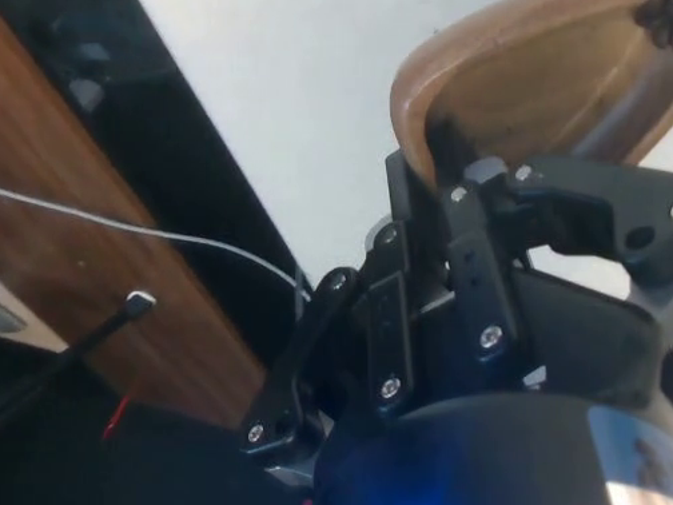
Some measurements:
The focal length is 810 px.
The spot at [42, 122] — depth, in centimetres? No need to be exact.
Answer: 73 cm
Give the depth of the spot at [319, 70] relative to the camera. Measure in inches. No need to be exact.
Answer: 19 in
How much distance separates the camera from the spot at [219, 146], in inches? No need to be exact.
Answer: 23 in
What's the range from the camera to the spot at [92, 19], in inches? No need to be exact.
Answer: 23 in
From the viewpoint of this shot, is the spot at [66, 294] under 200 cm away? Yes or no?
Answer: Yes
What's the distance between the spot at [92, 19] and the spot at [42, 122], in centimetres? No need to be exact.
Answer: 18 cm
